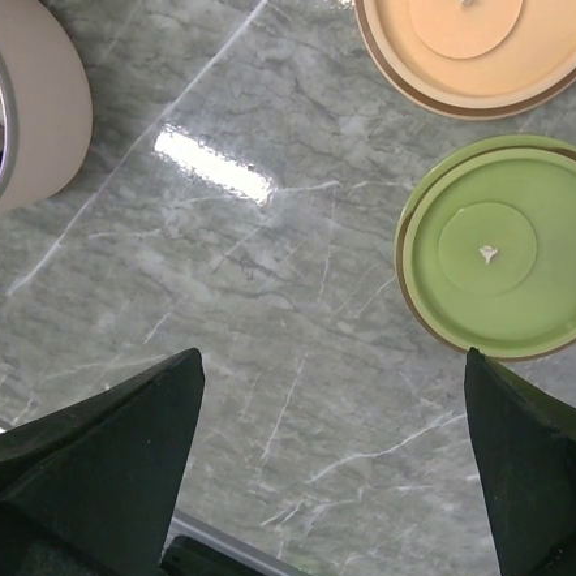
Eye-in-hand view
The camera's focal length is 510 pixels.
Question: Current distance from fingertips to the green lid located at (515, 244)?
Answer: ~138 mm.

